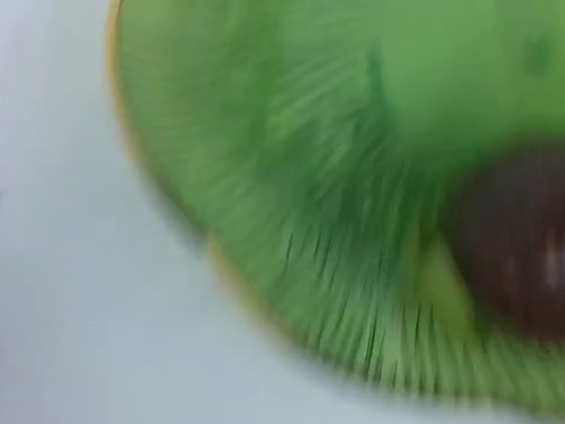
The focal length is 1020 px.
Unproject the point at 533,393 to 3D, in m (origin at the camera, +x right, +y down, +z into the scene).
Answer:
(0.069, 0.050, 0.278)

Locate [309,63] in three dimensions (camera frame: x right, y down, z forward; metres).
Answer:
(0.009, -0.048, 0.337)

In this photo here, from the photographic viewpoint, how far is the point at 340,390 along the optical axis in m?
0.31

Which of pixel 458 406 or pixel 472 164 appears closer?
pixel 458 406

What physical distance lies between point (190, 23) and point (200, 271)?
0.249ft

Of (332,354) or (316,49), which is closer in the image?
(332,354)

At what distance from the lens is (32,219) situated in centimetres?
33.8

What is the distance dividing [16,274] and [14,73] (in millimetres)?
68

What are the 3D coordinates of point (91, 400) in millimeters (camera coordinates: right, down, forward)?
(-60, 59, 322)

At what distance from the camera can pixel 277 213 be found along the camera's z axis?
1.021ft

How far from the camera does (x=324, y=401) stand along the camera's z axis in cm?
31.3

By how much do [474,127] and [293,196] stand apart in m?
0.06

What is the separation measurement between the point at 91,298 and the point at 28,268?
0.02m

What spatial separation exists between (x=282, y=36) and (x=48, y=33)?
79 millimetres

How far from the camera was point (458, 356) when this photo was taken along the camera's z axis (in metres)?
0.29

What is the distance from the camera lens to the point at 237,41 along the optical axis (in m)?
0.33

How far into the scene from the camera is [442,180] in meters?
0.32

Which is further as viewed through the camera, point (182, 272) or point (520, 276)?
point (182, 272)

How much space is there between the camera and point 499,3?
0.34 meters

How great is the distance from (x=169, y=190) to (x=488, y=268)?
0.297 ft

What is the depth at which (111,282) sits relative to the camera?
1.082 feet
